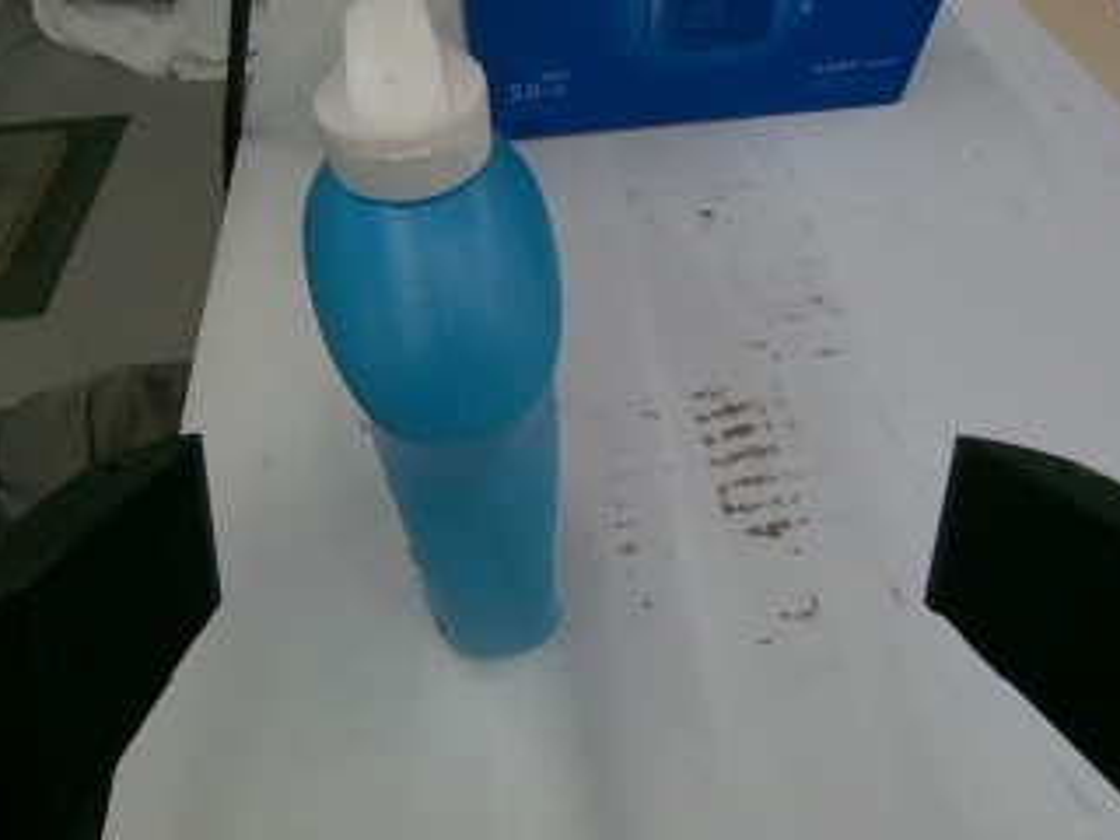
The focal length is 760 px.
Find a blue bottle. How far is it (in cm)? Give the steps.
Position in the image: (449, 372)
Endpoints: (323, 338), (560, 316)
Span in the image = sqrt((560 - 323)^2 + (338 - 316)^2) = 238 px
Physical span: about 4.8 cm
Distance from the camera = focal length * physical span / span in the image = 760 * 4.8 / 238 = 15.3 cm
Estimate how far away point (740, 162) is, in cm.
41.2
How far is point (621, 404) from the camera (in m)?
0.325
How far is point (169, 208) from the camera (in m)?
1.468
